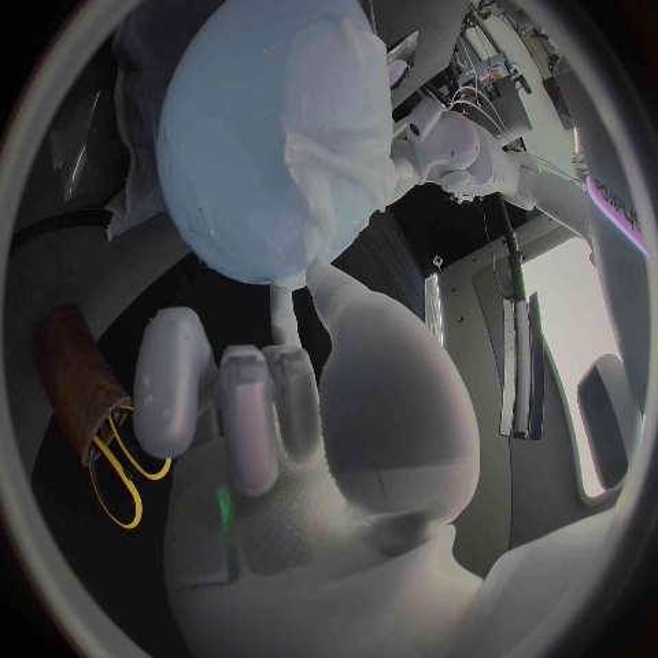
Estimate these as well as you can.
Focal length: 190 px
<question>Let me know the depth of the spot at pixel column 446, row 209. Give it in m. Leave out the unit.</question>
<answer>1.8</answer>
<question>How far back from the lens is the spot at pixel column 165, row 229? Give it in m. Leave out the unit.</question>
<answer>0.2</answer>
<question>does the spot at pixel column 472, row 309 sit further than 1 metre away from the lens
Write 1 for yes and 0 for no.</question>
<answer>1</answer>
